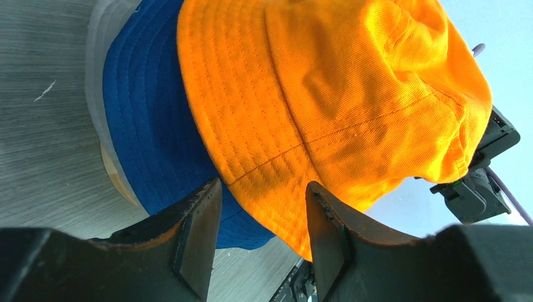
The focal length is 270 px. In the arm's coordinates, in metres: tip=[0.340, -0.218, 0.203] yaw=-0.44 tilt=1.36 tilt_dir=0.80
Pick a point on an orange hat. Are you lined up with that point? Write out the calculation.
Orange hat: at (337, 89)
Spot straight below the gripper: (258, 185)
Offset right in the picture ≈ -0.001 m
Offset up in the picture ≈ 0.044 m
Picture right, in the arm's axes = (cos(yaw), sin(yaw)) = (cos(-0.44), sin(-0.44)) = (0.905, -0.426)
Picture up, in the arm's axes = (-sin(yaw), cos(yaw)) = (0.426, 0.905)
Move = offset right × picture right + offset up × picture up = -0.001 × (0.905, -0.426) + 0.044 × (0.426, 0.905) = (0.018, 0.040) m
Goal = tip + move = (0.340, -0.218) + (0.018, 0.040) = (0.358, -0.178) m
Length of the move = √(0.018² + 0.040²) = 0.044 m
Lined up (within 0.02 m)? 0.044 ≥ 0.02, so no
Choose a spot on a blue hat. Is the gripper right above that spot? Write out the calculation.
Blue hat: at (167, 166)
Spot straight below the gripper: (258, 185)
Offset right in the picture ≈ -0.023 m
Offset up in the picture ≈ 0.014 m
Picture right, in the arm's axes = (cos(yaw), sin(yaw)) = (cos(-0.44), sin(-0.44)) = (0.905, -0.426)
Picture up, in the arm's axes = (-sin(yaw), cos(yaw)) = (0.426, 0.905)
Move = offset right × picture right + offset up × picture up = -0.023 × (0.905, -0.426) + 0.014 × (0.426, 0.905) = (-0.015, 0.022) m
Goal = tip + move = (0.340, -0.218) + (-0.015, 0.022) = (0.325, -0.196) m
Length of the move = √((-0.015)² + 0.022²) = 0.027 m
Lined up (within 0.02 m)? 0.027 ≥ 0.02, so no
